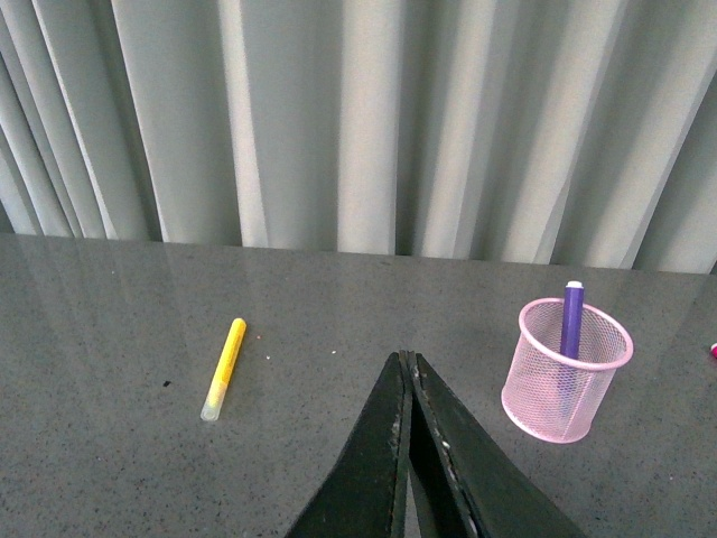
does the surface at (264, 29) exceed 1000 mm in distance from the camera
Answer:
no
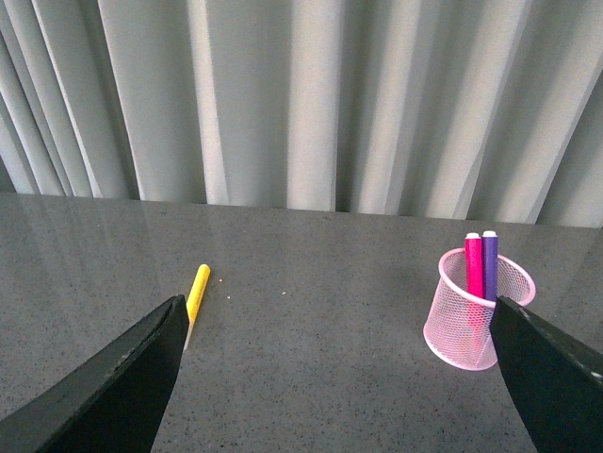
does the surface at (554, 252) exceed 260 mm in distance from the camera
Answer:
yes
